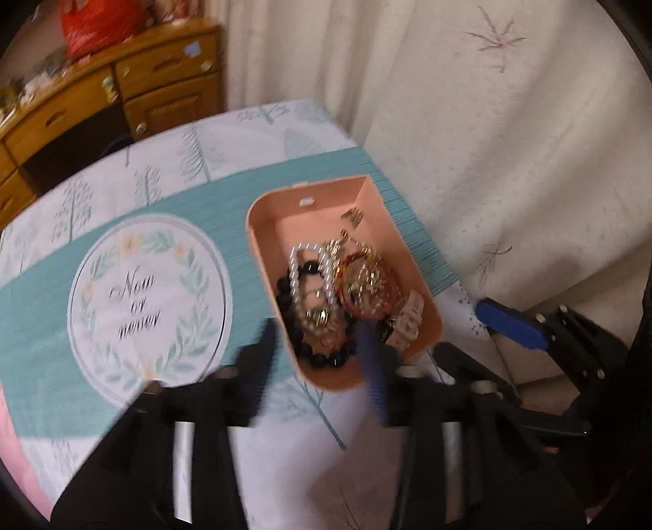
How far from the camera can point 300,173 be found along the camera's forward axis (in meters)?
0.304

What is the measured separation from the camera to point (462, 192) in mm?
256

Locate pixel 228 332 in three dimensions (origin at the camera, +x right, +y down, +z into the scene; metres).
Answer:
(-0.083, 0.066, 0.208)

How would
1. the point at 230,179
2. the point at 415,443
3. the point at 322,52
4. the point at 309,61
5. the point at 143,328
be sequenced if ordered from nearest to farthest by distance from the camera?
the point at 415,443, the point at 143,328, the point at 230,179, the point at 322,52, the point at 309,61

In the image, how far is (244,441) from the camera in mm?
167

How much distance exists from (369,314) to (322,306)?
4.4 cm

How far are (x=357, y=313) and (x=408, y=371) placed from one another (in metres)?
0.137

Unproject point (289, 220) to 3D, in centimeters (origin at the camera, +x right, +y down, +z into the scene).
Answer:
(-3.4, -4.1, 26.3)

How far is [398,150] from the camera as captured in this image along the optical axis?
30.2 centimetres

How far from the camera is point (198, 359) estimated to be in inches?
7.51

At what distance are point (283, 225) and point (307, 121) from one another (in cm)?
21.2

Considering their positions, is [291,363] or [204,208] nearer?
[291,363]

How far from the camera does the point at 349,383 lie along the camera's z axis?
0.176 m

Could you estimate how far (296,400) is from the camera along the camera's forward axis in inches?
7.62

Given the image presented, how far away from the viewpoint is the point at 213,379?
7.4 centimetres

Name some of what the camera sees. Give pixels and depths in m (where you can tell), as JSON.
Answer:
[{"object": "black bead bracelet", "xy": [285, 297]}, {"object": "pale watch strap", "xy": [412, 314], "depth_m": 0.192}, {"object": "white pearl bracelet", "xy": [326, 261]}, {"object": "tablecloth", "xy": [171, 228], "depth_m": 0.238}, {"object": "pink tray", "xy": [261, 253]}, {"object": "cream curtain", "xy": [509, 162], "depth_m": 0.188}]

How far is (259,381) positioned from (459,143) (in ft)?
0.936

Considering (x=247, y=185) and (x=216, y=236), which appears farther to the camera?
(x=247, y=185)
